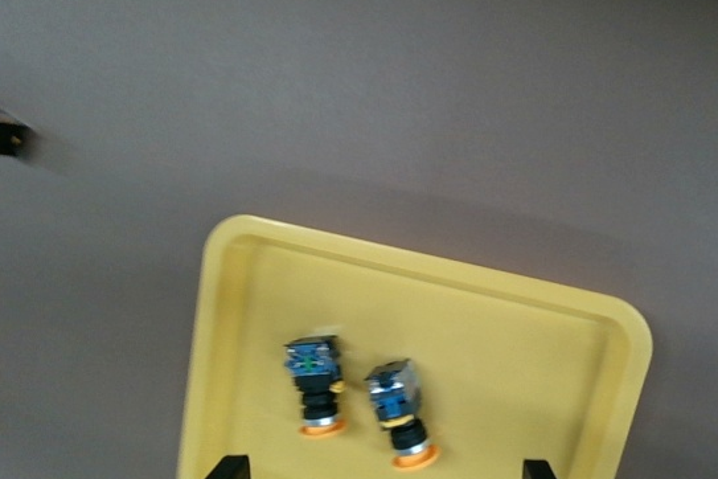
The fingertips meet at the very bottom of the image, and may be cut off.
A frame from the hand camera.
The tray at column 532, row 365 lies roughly 0.242 m from the fingertips.
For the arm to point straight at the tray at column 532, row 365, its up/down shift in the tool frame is 0.024 m down.
